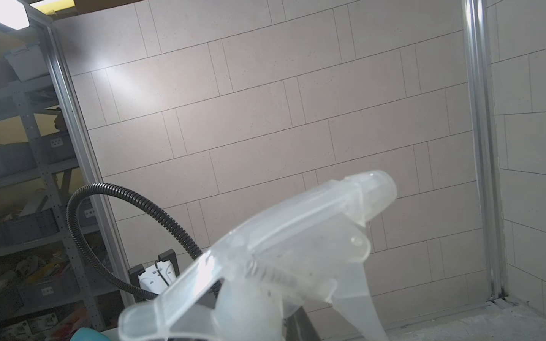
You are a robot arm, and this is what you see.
At what distance from the camera does the spot at (x=30, y=228) appear? Use a full sentence.
Answer: As far as I can tell, the spot at (x=30, y=228) is 165.7 cm from the camera.
Which object lies further away from the lens, the spot at (x=326, y=68) or the spot at (x=478, y=252)? Use a full sentence.
Answer: Given the spot at (x=326, y=68) and the spot at (x=478, y=252), the farther one from the lens is the spot at (x=478, y=252).
Guess how far the spot at (x=454, y=300) is from the lens. Tell me briefly.
Answer: The camera depth at the spot at (x=454, y=300) is 79.8 cm.
Would you say the spot at (x=316, y=41) lies more than 27 cm from where the camera is?
Answer: yes
The spot at (x=243, y=13) is how far from the camera? Answer in a sentence.
Answer: The camera's distance to the spot at (x=243, y=13) comes out to 63.6 cm.
What distance is the spot at (x=121, y=101) from the camera at? Use a full sentence.
Answer: The estimated depth of the spot at (x=121, y=101) from the camera is 63.6 cm.
What's the distance between the spot at (x=478, y=252) and the spot at (x=243, y=13)? Use a full sentence.
Answer: Measured point to point, the spot at (x=478, y=252) and the spot at (x=243, y=13) are 88.1 cm apart.
Estimate, in the real 3D scene, the distance from the spot at (x=316, y=41) to the spot at (x=30, y=228). Use a full sentence.
Answer: The spot at (x=30, y=228) lies at a distance from the spot at (x=316, y=41) of about 221.7 cm.
